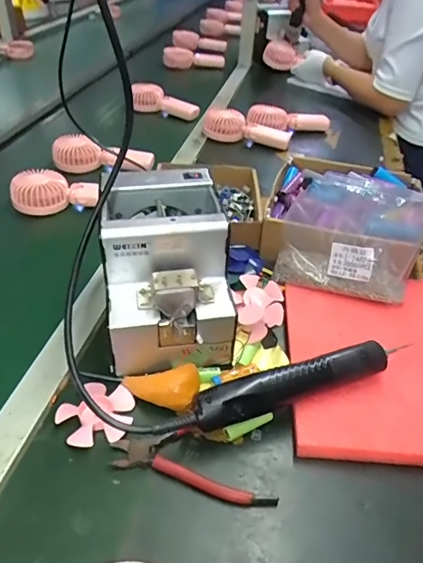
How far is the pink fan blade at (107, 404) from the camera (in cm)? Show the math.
Opposite edges: (54, 418), (132, 418)
Physical span ≈ 7.6 cm
Span in pixels = 132 − 54 = 78 px
Focal length ≈ 450 px
Depth = focal length × physical span / span in pixels = 450 × 7.6 / 78 = 43.8 cm
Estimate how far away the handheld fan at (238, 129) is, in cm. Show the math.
Opposite edges: (203, 122), (291, 134)
Physical span ≈ 18.4 cm
Span in pixels = √((291 − 203)² + (134 − 122)²) = 89 px
Depth = focal length × physical span / span in pixels = 450 × 18.4 / 89 = 93.0 cm
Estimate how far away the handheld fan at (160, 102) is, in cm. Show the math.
Opposite edges: (132, 96), (199, 108)
Physical span ≈ 16.3 cm
Span in pixels = √((199 − 132)² + (108 − 96)²) = 68 px
Depth = focal length × physical span / span in pixels = 450 × 16.3 / 68 = 107.9 cm
